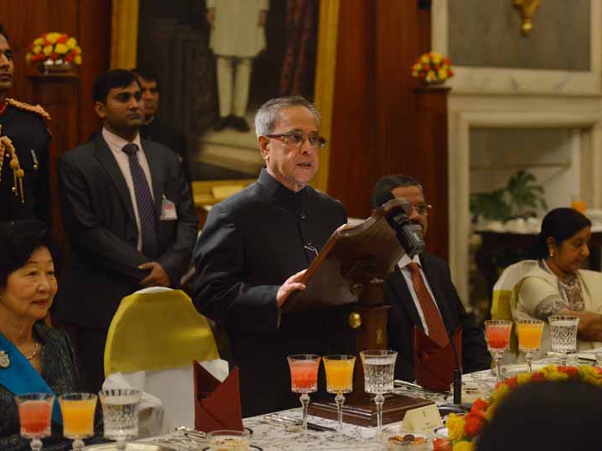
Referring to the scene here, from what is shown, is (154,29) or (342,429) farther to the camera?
(154,29)

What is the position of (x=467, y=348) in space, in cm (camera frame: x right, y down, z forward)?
(65, 48, 675)

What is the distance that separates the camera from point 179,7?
30.8 feet

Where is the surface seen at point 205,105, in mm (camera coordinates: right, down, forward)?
(-544, -679, 9768)

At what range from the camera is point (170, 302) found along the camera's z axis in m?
5.56

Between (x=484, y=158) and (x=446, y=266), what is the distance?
725cm

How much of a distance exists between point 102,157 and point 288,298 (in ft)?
9.70

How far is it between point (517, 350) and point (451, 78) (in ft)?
17.1

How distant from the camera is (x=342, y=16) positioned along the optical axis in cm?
1104

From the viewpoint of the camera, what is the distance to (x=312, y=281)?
4.69 m

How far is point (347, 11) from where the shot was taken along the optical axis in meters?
11.1

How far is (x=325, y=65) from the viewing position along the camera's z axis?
10.6m

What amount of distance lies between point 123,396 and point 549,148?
11.0 meters

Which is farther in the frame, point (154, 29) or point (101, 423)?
point (154, 29)

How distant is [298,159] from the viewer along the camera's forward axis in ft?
17.6

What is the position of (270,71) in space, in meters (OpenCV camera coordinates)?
(-0.18, -0.92, 10.32)

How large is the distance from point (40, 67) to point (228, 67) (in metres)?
2.00

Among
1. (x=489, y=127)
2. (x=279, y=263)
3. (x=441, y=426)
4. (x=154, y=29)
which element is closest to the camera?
(x=441, y=426)

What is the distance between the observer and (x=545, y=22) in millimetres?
13351

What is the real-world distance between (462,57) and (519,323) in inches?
282

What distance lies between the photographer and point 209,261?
5.30 m

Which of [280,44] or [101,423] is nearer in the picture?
[101,423]

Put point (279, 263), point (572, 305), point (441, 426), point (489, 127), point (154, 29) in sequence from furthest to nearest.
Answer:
point (489, 127) → point (154, 29) → point (572, 305) → point (279, 263) → point (441, 426)
